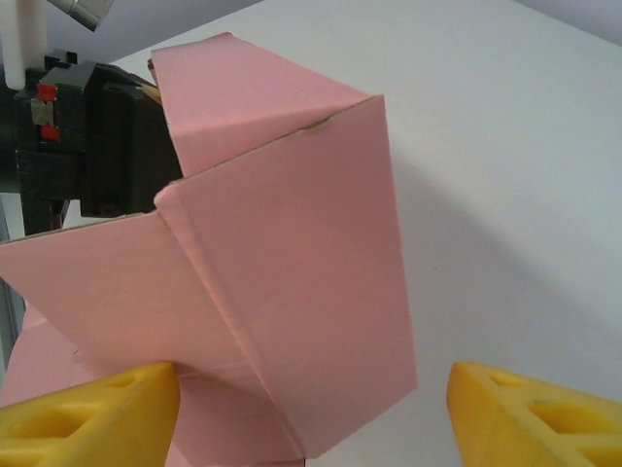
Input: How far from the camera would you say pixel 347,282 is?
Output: 0.093 meters
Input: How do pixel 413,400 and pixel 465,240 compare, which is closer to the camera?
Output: pixel 413,400
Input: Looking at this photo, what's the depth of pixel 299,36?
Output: 0.532 meters
